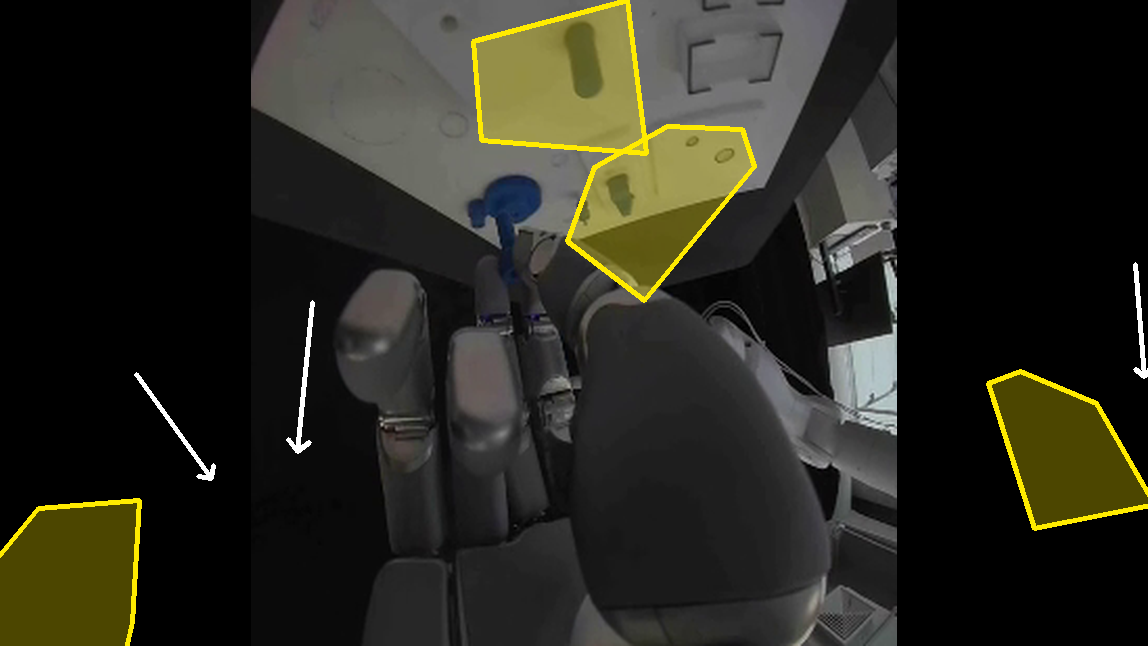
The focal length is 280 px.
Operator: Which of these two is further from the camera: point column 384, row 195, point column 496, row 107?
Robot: point column 384, row 195
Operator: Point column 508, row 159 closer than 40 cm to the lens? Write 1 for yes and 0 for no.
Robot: 1
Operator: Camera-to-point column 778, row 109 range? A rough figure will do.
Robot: 20 cm
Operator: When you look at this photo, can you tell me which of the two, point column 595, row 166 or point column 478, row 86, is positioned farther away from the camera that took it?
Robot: point column 595, row 166
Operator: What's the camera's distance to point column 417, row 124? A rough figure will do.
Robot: 18 cm
